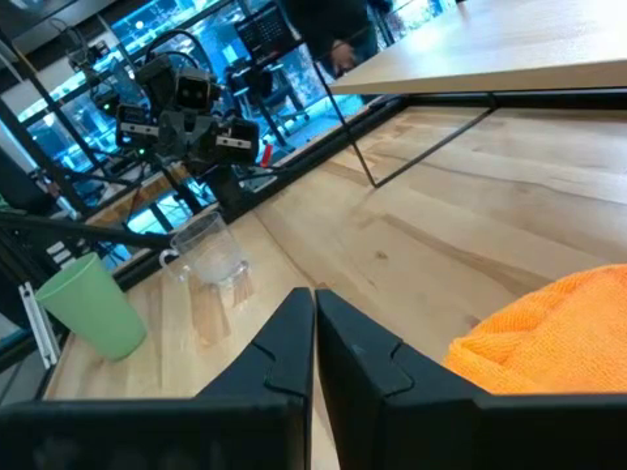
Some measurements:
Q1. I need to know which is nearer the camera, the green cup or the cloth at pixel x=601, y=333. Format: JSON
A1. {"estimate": "cloth"}

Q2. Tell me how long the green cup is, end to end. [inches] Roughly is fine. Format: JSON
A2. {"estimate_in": 5}

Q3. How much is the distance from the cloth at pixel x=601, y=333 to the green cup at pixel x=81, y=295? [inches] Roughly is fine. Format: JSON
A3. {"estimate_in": 19}

